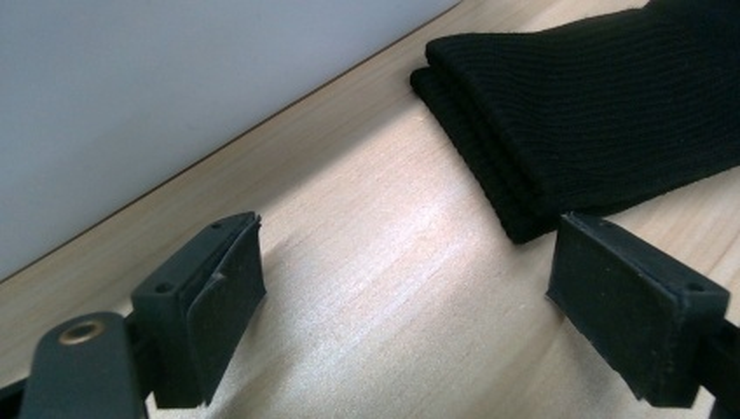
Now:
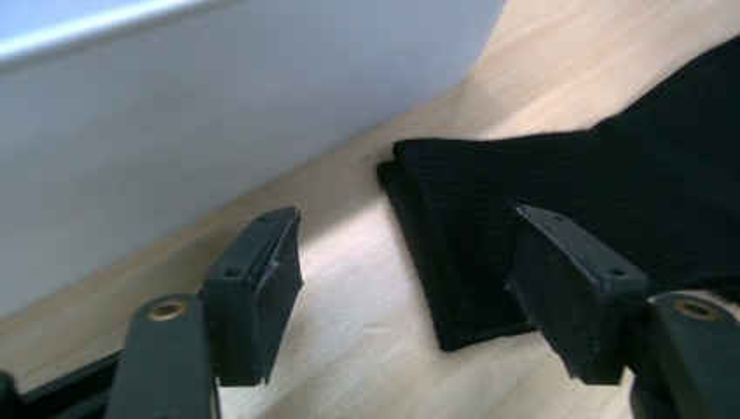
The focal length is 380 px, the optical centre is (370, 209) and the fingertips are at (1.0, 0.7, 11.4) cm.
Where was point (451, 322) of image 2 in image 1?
[514, 213]
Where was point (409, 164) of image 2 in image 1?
[444, 64]
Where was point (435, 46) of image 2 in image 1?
out of view
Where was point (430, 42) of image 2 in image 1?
out of view
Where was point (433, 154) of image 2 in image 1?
[477, 49]
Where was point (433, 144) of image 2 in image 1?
[476, 38]
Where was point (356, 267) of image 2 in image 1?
[393, 177]
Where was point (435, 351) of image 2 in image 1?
[504, 244]
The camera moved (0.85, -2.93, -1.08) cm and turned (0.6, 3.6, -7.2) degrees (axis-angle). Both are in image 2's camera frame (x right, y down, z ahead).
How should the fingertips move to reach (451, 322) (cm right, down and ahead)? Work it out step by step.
Match in image 1: (514, 213)
Lens distortion: small
With the camera's turn undone = (514, 213) rotated by (-0.6, -3.6, 7.2) degrees = (486, 233)
Parallax in y = 233 − 322 = -89 px
Pixels from centre = 233 − 209 = 24 px
Depth = (focal length × move down − pixels from centre × move ahead) ÷ parallax = (380 × (-2.93) − 24 × (-1.08)) ÷ (-89) = (-1113.4 − (-25.92)) ÷ (-89) = -1087.48 ÷ (-89) = 12.2 cm
Right of the camera = (x − centre x) × depth ÷ focal length = (451 − 370) × 12.2 ÷ 380 = 2.6 cm
Down from the camera = (y − centre y) × depth ÷ focal length = (322 − 209) × 12.2 ÷ 380 = 3.6 cm
Offset = (right, down, depth) − fingertips = (2.6, 3.6, 12.2) − (1.0, 0.7, 11.4) = (1.6, 2.9, 0.8) cm
Would closing now pinch that exact spot? no
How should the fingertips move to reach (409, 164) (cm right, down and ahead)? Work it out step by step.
Match in image 1: (444, 64)
Lens distortion: small
With the camera's turn undone = (444, 64) rotated by (-0.6, -3.6, 7.2) degrees = (436, 79)
Parallax in y = 79 − 164 = -85 px
Pixels from centre = 79 − 209 = -130 px
Depth = (focal length × move down − pixels from centre × move ahead) ÷ parallax = (380 × (-2.93) − (-130) × (-1.08)) ÷ (-85) = (-1113.4 − 140.4) ÷ (-85) = -1253.8 ÷ (-85) = 14.8 cm
Right of the camera = (x − centre x) × depth ÷ focal length = (409 − 370) × 14.8 ÷ 380 = 1.5 cm
Down from the camera = (y − centre y) × depth ÷ focal length = (164 − 209) × 14.8 ÷ 380 = -1.8 cm
Offset = (right, down, depth) − fingertips = (1.5, -1.8, 14.8) − (1.0, 0.7, 11.4) = (0.5, -2.5, 3.4) cm
Would closing now pinch that exact spot? no
